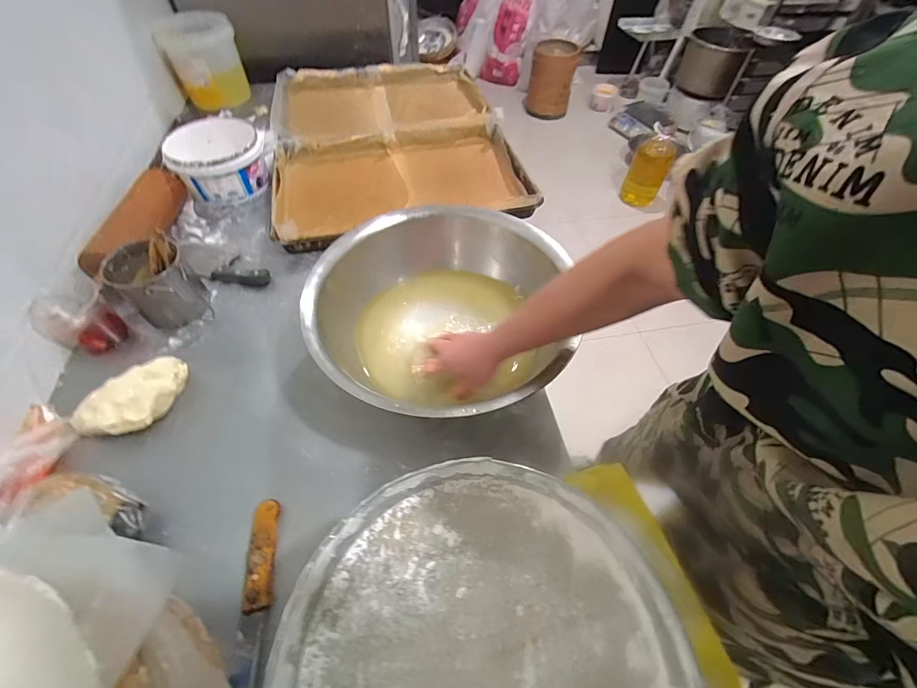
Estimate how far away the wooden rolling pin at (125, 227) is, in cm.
81.6
